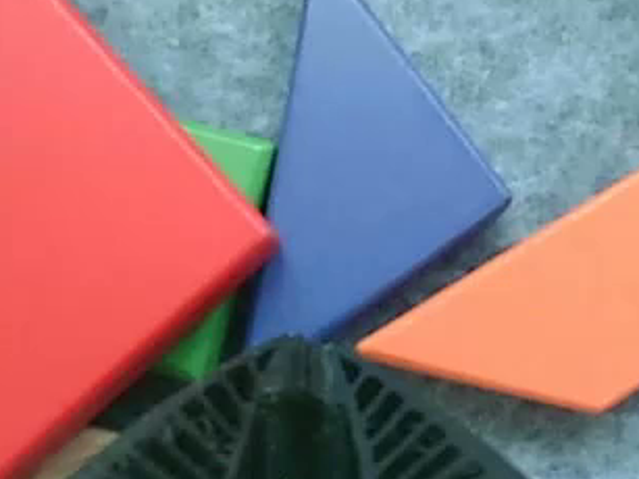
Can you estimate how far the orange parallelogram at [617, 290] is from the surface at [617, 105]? 3.1 centimetres
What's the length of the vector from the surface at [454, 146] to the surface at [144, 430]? 6.1 centimetres
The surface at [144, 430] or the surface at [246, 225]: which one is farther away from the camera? the surface at [246, 225]
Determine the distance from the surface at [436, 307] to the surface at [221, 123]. 4.4 centimetres
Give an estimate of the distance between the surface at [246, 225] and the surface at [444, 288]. 3.6 centimetres
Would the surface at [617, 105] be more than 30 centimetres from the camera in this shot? no
